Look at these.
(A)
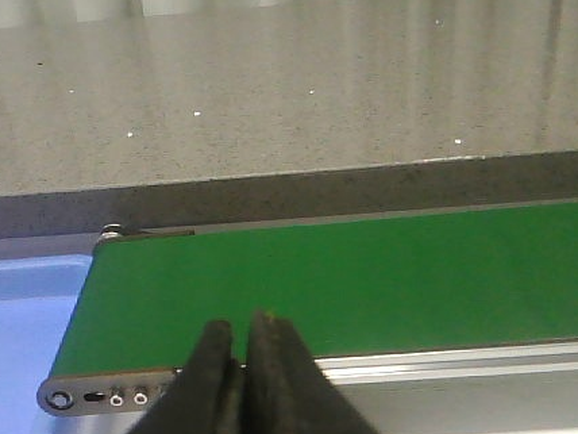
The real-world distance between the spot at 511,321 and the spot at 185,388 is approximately 13 inches.
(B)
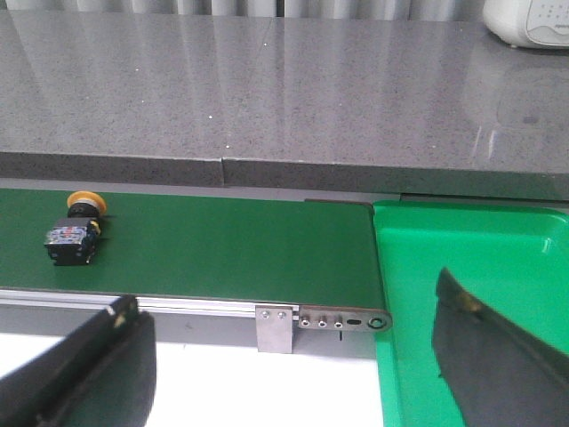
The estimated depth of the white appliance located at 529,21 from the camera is 31 inches.
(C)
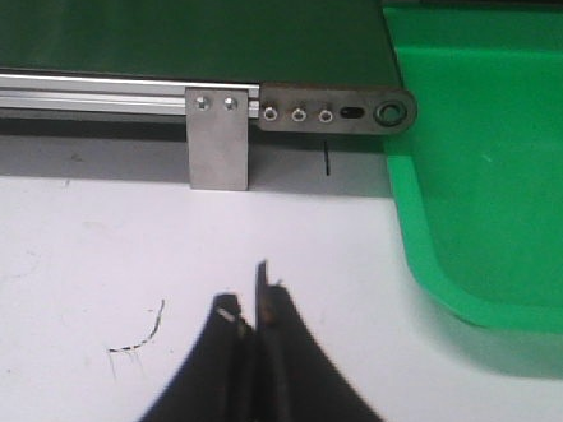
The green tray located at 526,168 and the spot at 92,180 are 10 inches apart.
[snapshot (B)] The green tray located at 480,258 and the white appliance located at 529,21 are 20 inches apart.
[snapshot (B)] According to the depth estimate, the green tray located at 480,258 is 21 inches from the camera.
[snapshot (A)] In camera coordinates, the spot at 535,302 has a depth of 16 inches.
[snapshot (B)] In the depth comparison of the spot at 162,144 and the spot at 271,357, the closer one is the spot at 271,357.
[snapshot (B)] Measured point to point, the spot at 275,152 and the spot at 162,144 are 6 inches apart.
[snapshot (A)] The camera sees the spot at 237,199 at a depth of 22 inches.
